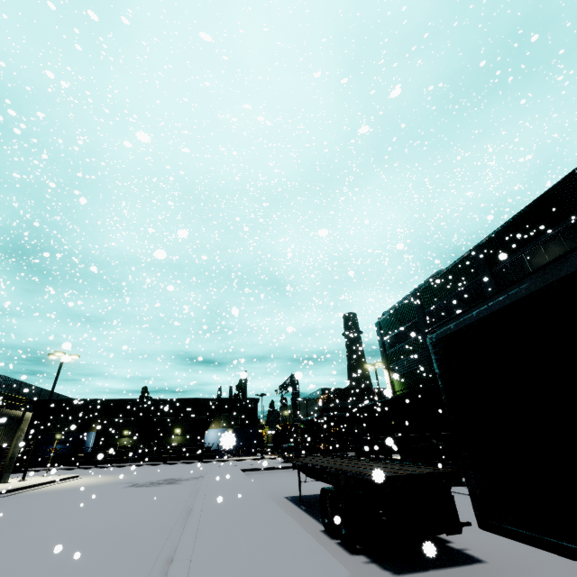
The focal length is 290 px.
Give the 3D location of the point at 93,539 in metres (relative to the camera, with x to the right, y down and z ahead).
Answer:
(-5.31, 6.83, 7.84)

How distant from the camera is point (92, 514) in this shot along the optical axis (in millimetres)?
11016

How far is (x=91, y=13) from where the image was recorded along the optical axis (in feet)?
16.6

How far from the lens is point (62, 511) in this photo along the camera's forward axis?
1176 centimetres

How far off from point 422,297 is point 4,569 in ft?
98.6

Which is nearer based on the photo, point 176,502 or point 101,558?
point 101,558

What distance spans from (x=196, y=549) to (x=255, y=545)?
1209 millimetres

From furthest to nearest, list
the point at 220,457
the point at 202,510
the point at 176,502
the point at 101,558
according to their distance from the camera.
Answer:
the point at 220,457 > the point at 176,502 > the point at 202,510 > the point at 101,558

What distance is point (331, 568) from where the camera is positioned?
187 inches

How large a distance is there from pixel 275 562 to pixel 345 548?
9.76 ft

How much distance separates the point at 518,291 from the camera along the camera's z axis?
362cm

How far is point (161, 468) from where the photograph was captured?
34.8 m

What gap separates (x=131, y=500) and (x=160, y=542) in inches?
325

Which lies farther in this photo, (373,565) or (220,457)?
(220,457)

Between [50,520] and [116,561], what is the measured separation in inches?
263

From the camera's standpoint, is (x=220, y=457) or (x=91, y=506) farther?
(x=220, y=457)

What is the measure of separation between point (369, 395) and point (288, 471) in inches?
1351

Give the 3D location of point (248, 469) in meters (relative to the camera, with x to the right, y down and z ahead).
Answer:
(-3.57, 16.09, 25.67)

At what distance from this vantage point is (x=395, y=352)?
106 feet

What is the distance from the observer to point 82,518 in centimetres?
1035

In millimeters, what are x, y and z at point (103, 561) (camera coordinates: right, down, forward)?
(-4029, 5930, 6273)

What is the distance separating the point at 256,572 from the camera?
4.71 metres

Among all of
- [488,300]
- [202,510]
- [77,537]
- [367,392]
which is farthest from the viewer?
[367,392]
